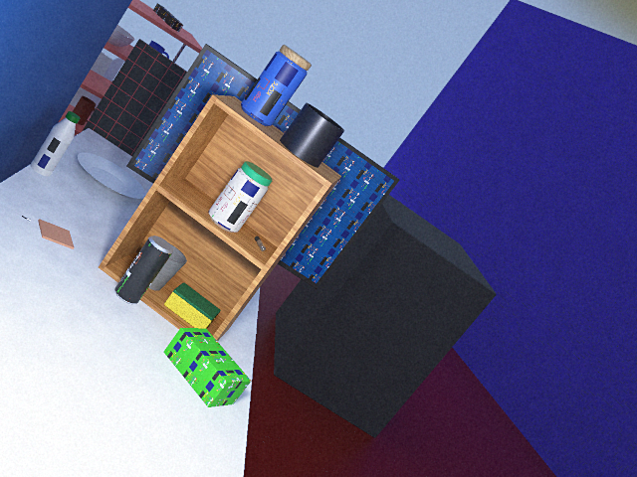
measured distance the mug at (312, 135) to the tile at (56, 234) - 0.5 meters
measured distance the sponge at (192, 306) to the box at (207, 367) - 0.2 meters
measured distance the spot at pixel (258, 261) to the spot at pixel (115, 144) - 1.0 meters
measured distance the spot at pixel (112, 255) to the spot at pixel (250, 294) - 0.3 meters
